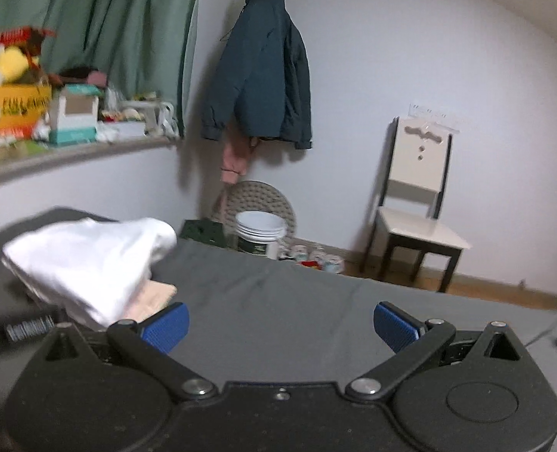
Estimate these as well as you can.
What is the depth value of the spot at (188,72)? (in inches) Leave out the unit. 43.0
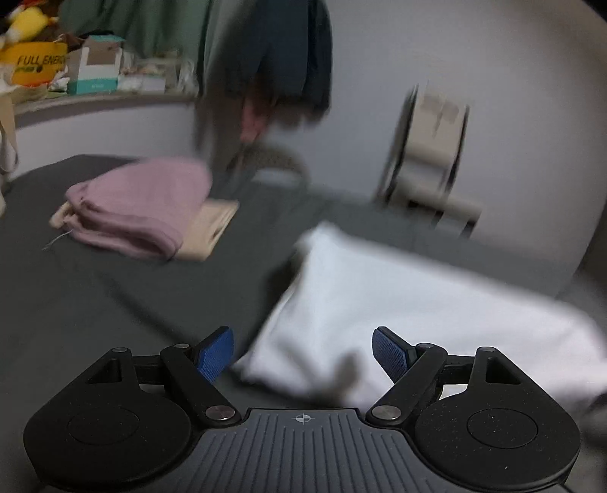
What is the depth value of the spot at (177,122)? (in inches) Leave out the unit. 39.1
